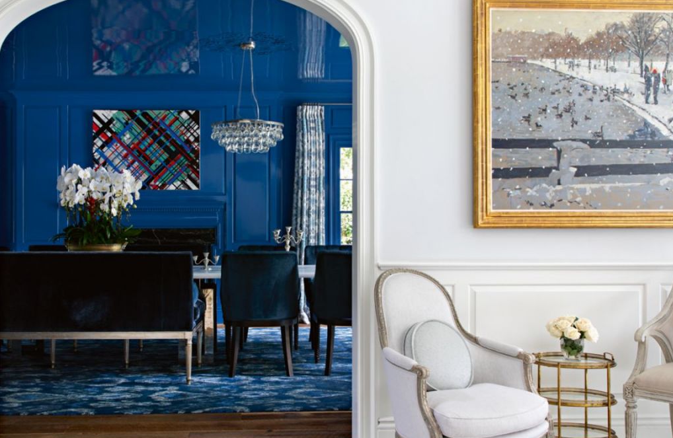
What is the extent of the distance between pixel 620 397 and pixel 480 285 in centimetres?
90

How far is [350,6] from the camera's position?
144 inches

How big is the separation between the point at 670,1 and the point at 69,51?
181 inches

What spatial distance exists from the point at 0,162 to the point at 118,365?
3405mm

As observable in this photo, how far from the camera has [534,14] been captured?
373 cm

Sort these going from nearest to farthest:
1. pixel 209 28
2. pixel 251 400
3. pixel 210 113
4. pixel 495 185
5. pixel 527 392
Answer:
pixel 527 392, pixel 495 185, pixel 251 400, pixel 209 28, pixel 210 113

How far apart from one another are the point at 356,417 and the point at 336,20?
196 centimetres

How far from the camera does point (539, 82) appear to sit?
3729mm

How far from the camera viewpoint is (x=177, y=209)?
7939 millimetres

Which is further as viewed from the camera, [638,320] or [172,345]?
[172,345]

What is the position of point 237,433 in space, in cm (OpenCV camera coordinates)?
(-52, 113, 386)

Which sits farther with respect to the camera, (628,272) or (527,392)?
(628,272)

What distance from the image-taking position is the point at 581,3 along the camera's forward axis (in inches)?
147

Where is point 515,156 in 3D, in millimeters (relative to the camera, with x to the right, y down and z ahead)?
(875, -308, 3713)

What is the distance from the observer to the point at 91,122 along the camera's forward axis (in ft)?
25.8

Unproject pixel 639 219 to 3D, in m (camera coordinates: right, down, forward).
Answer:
(1.48, 0.00, 3.76)

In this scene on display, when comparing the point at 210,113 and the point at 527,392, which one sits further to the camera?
the point at 210,113

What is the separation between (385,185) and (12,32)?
12.1 feet

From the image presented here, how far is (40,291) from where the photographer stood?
4.47 meters

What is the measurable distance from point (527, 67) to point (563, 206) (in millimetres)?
708

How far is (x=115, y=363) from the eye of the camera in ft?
18.8

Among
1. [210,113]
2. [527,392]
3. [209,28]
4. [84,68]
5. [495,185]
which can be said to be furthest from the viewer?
[210,113]

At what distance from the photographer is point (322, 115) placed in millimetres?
8178
